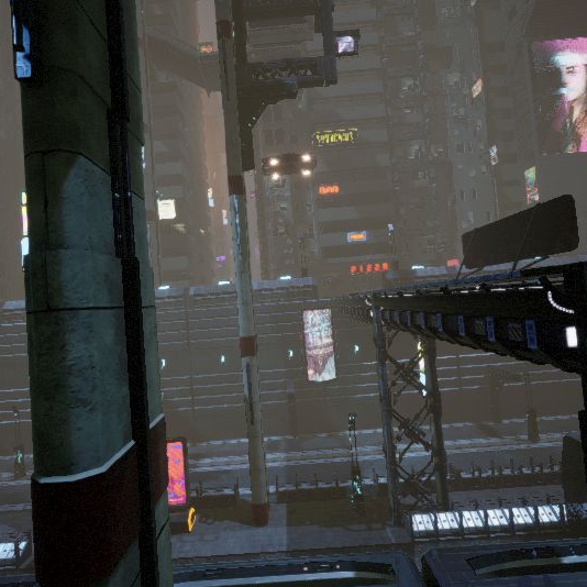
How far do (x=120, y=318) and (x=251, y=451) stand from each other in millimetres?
16858

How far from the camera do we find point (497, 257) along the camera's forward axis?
17.4 meters

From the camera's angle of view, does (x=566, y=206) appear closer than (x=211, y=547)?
Yes

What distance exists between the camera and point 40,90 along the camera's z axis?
3.78m

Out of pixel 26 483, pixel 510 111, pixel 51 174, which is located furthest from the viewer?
pixel 510 111

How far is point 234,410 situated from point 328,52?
92.4ft

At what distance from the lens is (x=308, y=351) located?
105 feet

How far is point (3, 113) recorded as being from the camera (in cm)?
5155

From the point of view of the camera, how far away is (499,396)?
3246 centimetres

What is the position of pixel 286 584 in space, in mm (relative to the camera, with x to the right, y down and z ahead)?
(-194, 7143, 8743)

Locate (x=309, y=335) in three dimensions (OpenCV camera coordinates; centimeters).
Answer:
(138, 381, 3196)

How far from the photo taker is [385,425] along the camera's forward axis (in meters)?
18.8

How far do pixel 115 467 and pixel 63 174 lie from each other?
338 cm

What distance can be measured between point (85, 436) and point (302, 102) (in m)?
49.3

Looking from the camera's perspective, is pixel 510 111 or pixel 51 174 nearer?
pixel 51 174

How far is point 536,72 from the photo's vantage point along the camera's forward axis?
5890 centimetres

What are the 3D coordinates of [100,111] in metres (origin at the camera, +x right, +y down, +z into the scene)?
(-2.51, -2.36, 4.42)

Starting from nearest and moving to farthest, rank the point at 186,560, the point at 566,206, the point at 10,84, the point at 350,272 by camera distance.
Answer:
the point at 566,206 < the point at 186,560 < the point at 350,272 < the point at 10,84

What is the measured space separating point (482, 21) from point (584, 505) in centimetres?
5682

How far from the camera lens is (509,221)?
16.2m

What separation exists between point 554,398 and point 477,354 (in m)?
7.82

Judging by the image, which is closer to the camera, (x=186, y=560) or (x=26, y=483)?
(x=186, y=560)

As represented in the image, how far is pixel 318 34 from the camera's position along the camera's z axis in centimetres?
4289
